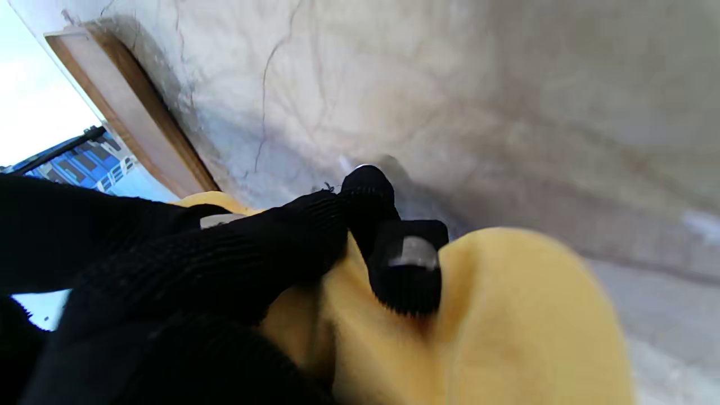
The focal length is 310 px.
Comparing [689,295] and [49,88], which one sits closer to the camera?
[689,295]

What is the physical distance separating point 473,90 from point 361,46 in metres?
0.03

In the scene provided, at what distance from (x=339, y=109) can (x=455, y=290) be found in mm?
69

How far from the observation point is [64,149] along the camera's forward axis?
816mm

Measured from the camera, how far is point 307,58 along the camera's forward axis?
0.10 metres

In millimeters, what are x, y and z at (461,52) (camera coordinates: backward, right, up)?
(-66, 24, 35)

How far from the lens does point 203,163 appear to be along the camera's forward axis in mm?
280

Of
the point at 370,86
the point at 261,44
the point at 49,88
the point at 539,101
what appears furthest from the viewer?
the point at 49,88

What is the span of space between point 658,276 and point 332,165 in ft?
0.35

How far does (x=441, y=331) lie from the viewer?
0.238 feet

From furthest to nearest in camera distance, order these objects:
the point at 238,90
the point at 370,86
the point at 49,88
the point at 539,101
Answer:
the point at 49,88 > the point at 238,90 > the point at 370,86 > the point at 539,101

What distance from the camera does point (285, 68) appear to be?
11.1 centimetres

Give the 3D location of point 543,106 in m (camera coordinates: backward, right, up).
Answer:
(-0.062, 0.039, 0.022)

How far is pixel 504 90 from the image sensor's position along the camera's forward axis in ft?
0.21

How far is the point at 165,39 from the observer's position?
165 millimetres

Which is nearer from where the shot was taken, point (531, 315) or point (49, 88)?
point (531, 315)

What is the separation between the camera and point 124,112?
381 millimetres

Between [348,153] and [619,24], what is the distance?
83 mm

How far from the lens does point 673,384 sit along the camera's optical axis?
83mm

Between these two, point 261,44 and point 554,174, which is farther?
point 261,44

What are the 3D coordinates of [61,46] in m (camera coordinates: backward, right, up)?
(-0.365, -0.352, 0.201)

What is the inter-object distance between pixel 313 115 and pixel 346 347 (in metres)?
0.08
